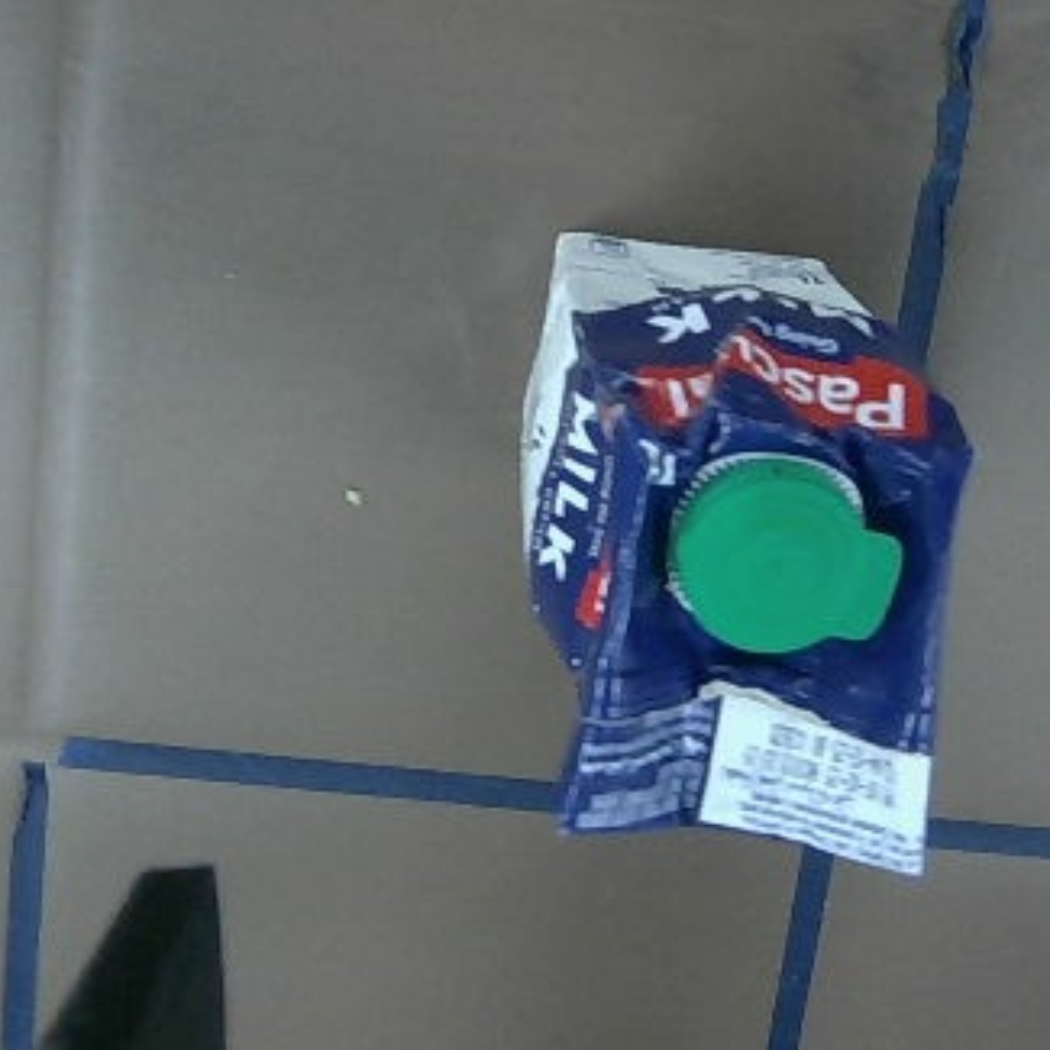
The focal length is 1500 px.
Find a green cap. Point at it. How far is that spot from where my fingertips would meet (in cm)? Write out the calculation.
Where the fingertips would meet: at (667, 900), depth ≈ 16.0 cm
Green cap: at (783, 567), depth ≈ 23.8 cm
Forward = object depth - fingertip depth = 23.8 - 16.0 = 7.8 cm
Right of the fingertips ≈ 2.4 cm
Down from the fingertips ≈ -2.5 cm
Distance = √(forward² + right² + down²) = √(7.8² + 2.4² + (-2.5)²) = 8.5 cm
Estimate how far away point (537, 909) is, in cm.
46.1
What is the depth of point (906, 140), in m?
0.410
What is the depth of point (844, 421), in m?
0.257
